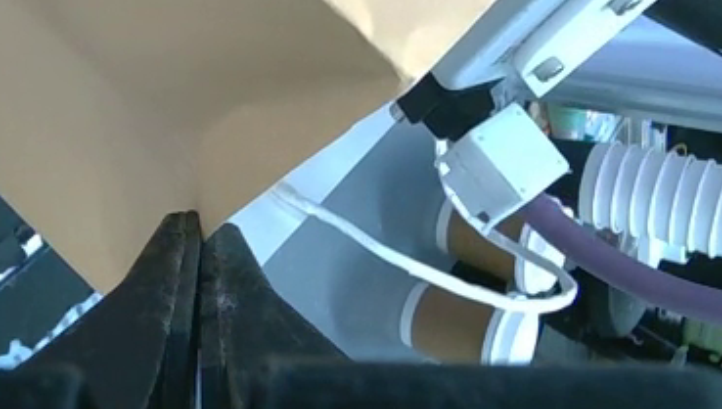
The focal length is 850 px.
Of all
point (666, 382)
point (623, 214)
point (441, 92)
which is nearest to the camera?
point (666, 382)

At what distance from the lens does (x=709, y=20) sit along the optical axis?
242mm

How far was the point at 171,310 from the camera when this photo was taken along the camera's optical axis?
0.095 m

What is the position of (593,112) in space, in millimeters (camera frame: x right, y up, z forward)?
(233, 97, 918)

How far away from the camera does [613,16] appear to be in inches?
6.53

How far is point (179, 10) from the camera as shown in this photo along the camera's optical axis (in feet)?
0.386

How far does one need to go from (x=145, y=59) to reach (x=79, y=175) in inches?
1.54

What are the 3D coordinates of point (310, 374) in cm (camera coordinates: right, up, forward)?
(-0.2, -0.7, 3.6)

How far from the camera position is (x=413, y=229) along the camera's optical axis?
80.6 cm

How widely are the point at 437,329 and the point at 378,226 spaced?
139 mm

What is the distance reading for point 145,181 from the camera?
5.79 inches

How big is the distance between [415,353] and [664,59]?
356 millimetres

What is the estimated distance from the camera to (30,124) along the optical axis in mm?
156

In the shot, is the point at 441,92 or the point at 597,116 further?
the point at 597,116

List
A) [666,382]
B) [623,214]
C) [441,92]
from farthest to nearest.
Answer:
[623,214] > [441,92] > [666,382]

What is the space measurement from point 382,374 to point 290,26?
0.081 metres

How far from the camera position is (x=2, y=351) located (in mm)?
404

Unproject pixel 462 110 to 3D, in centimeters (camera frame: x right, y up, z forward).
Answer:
(1.9, 1.9, 17.2)

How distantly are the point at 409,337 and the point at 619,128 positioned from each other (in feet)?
0.977

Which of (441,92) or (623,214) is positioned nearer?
(441,92)

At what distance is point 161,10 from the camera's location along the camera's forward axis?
0.391 feet

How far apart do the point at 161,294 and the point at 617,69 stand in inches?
31.67
